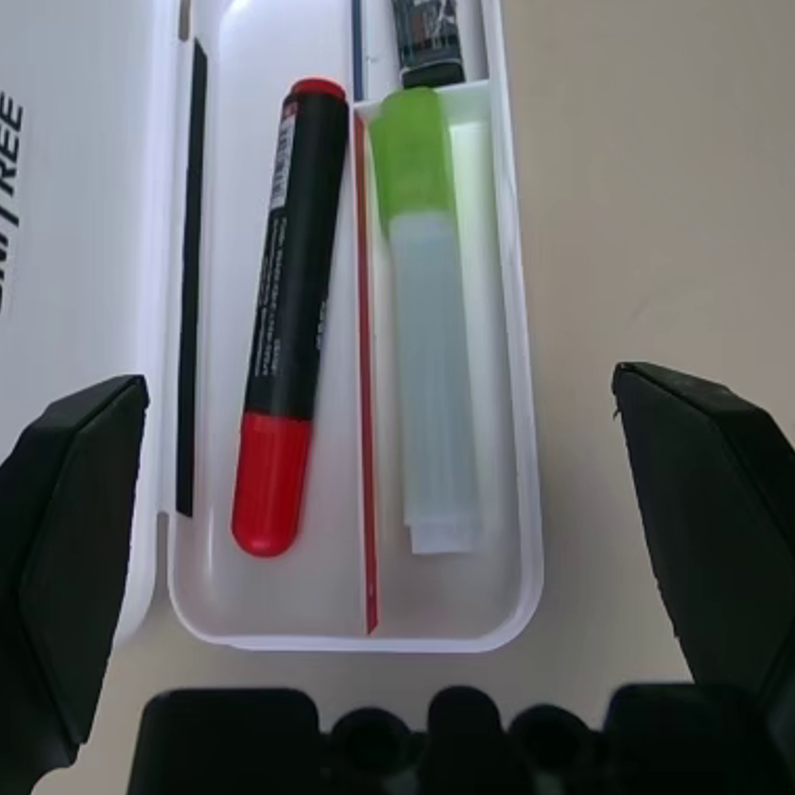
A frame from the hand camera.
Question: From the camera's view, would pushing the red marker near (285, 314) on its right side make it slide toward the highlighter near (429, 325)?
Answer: no

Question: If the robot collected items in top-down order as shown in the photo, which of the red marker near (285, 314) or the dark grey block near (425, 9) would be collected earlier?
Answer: the dark grey block

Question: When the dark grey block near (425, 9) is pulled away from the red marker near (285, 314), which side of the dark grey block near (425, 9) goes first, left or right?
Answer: right

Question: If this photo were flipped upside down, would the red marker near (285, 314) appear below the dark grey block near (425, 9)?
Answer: no

